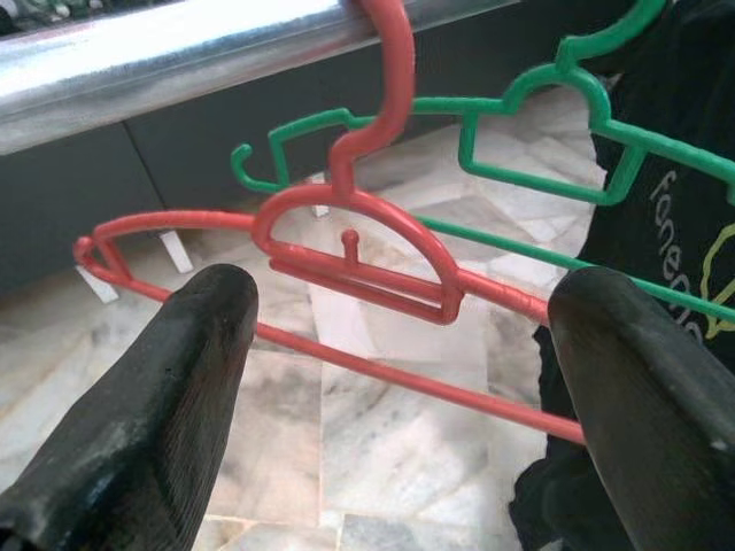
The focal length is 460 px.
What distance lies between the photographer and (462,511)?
2.505 ft

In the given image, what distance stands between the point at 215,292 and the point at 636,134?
0.156 meters

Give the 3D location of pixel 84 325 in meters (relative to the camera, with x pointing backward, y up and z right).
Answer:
(-1.066, -0.113, -0.666)

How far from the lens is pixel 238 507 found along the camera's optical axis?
78.7 centimetres

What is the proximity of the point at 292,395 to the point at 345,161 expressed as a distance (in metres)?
0.839

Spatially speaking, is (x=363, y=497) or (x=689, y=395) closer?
(x=689, y=395)

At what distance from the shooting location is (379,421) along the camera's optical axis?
0.871 m

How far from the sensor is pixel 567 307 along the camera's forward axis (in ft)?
0.299

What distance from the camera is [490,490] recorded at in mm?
783

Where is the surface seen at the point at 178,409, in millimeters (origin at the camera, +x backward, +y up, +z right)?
(-61, -18, -25)

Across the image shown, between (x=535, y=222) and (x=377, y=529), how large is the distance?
843 mm

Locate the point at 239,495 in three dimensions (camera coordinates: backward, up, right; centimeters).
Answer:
(-80.1, -38.3, -22.7)

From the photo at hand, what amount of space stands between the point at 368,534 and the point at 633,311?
2.589 feet

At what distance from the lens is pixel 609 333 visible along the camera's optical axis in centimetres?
7.8

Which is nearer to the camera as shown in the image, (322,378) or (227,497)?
(227,497)

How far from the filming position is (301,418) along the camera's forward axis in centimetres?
88.7

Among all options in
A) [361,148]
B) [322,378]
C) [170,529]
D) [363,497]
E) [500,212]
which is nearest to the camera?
[170,529]

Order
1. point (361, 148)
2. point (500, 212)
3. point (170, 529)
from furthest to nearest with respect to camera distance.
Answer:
point (500, 212), point (361, 148), point (170, 529)

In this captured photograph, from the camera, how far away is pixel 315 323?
103.4 centimetres

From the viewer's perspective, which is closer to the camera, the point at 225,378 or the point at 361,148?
the point at 225,378

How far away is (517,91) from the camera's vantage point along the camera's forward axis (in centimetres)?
20.0

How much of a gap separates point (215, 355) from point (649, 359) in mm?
67
